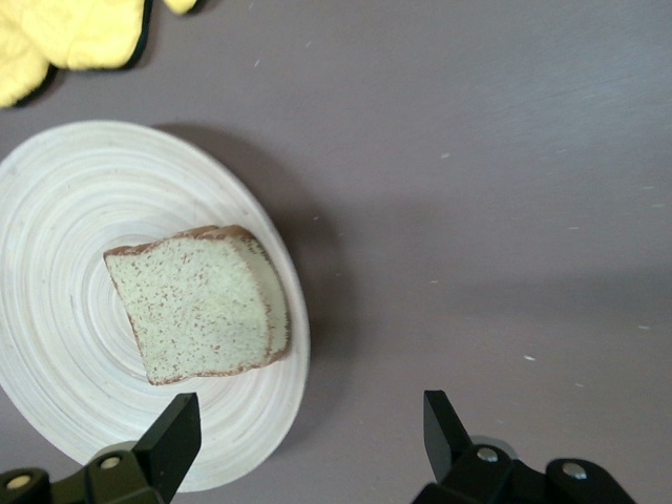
1. From the wrist camera view, how far is the plate at 89,188 from the fingertips? Give it in cm.
25.3
2. Say how the jaws should travel, in their own frame, to arrive at the bread at 202,294. Give it in cm. Positive means right and down and forward.
[-8.6, -1.6, +13.1]
